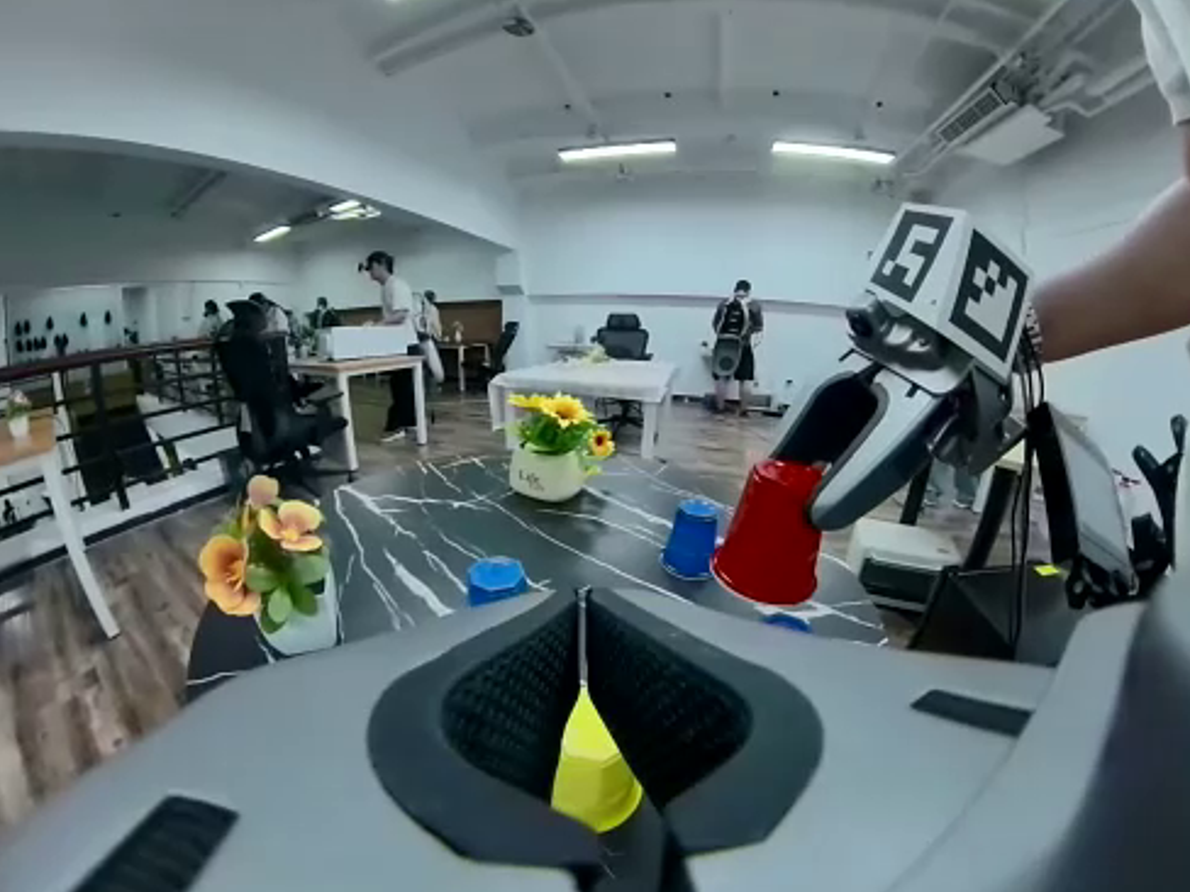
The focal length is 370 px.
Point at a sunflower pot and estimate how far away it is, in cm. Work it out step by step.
Pixel: (542, 476)
Edge pixels: (509, 471), (585, 478)
Size in the image = √((585 − 509)² + (478 − 471)²) = 76 px
True size ≈ 12.7 cm
Distance = focal length × true size / size in the image = 370 × 12.7 / 76 = 61.8 cm
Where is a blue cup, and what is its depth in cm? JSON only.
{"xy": [693, 534], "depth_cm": 40.9}
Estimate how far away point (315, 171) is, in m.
2.25
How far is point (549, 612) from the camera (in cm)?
9.0
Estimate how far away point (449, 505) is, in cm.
56.4
